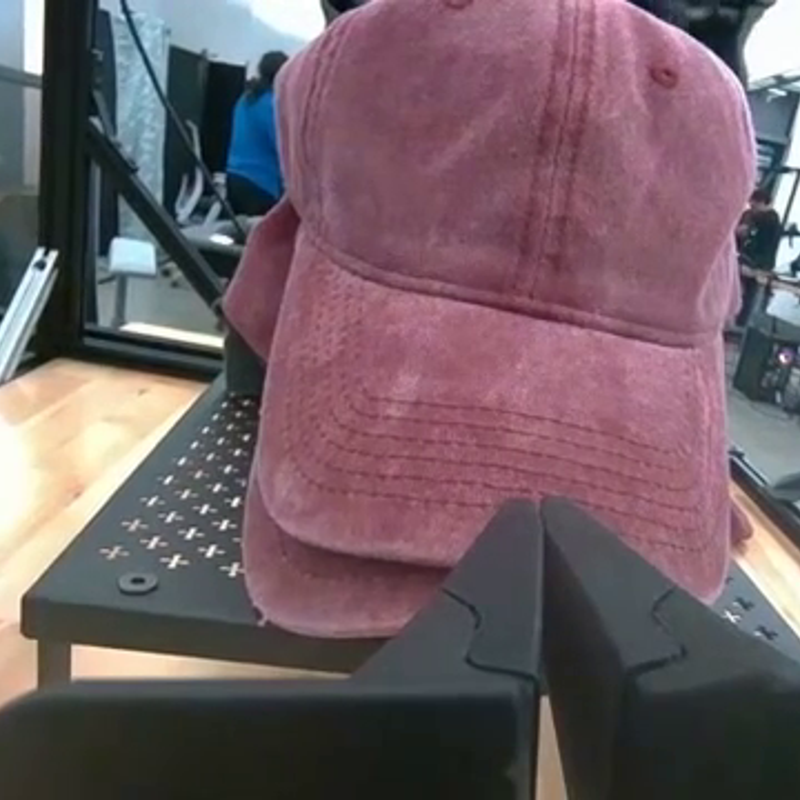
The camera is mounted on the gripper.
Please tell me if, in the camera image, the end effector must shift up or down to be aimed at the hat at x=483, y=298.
Up

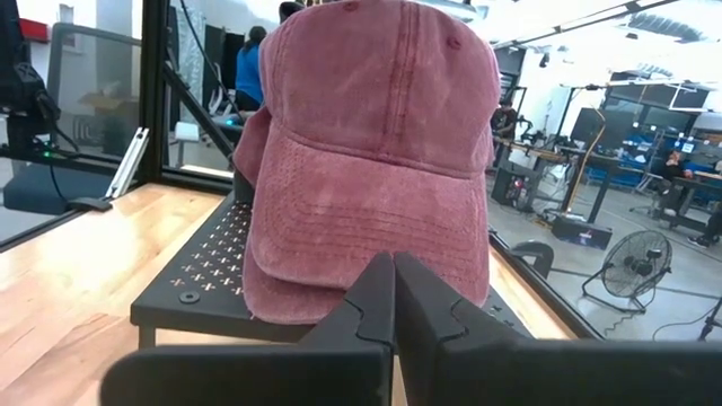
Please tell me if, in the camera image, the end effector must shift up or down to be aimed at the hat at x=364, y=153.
Up

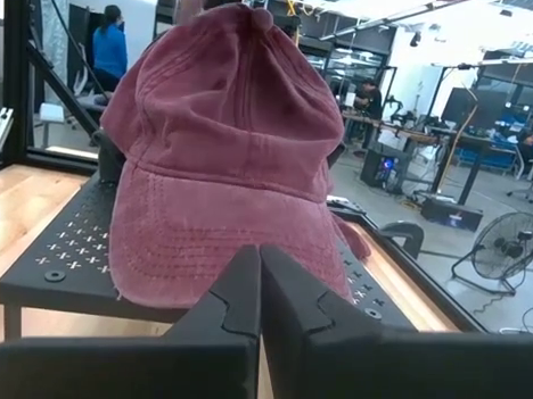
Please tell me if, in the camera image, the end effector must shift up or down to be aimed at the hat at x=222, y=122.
Up

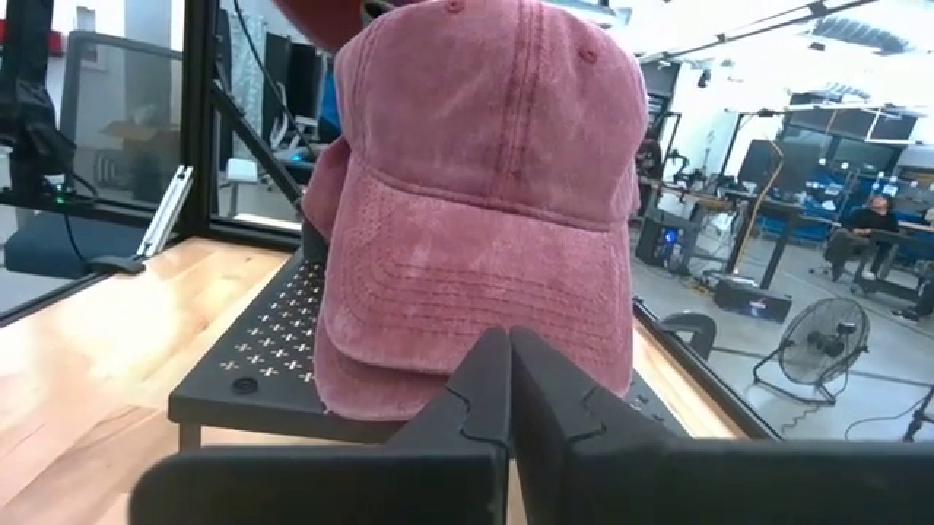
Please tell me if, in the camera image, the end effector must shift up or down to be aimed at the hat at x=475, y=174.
Up

